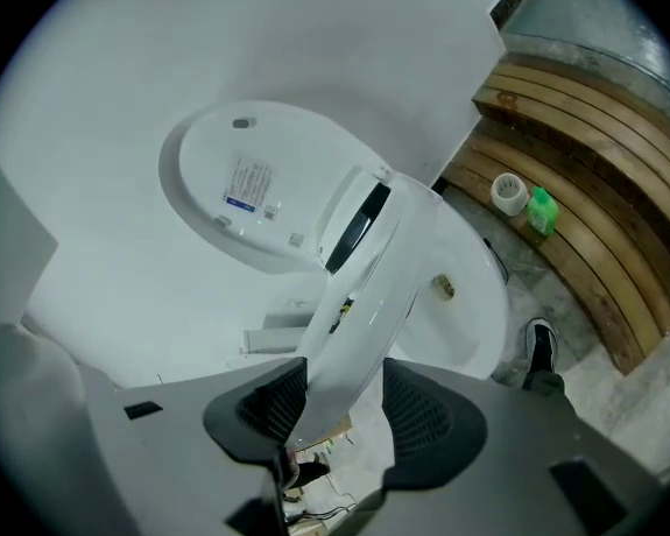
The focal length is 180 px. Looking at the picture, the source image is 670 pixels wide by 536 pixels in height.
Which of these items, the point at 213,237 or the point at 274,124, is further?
the point at 213,237

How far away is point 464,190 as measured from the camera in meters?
0.595

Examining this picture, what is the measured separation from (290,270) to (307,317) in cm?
74.0

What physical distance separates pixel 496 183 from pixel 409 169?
0.328 metres

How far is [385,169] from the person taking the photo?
15.50 inches

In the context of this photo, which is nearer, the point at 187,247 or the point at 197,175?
the point at 197,175

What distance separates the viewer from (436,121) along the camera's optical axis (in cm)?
50.0

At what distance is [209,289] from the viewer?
74.2cm

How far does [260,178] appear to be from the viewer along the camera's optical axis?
41.3 cm

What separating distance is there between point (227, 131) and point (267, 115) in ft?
0.346

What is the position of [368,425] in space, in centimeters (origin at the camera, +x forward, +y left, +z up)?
(97.6, -22.9, -111.6)

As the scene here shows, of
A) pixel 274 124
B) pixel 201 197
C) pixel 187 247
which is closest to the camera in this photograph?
pixel 274 124

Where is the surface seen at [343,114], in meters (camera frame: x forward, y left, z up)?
(0.414, -0.019, 0.438)

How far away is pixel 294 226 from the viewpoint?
52.3 cm

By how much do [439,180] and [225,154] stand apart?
2.742 feet

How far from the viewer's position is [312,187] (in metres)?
0.449

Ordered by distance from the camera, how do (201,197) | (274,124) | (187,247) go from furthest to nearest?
(187,247), (201,197), (274,124)

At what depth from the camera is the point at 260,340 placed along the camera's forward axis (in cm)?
95.8

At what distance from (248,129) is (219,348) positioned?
1.376 meters

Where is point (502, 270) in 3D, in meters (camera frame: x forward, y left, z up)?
(0.524, -0.650, -0.007)

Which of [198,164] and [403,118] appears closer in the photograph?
[198,164]

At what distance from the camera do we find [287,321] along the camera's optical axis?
1.178m

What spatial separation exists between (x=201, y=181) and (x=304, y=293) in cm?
75.7
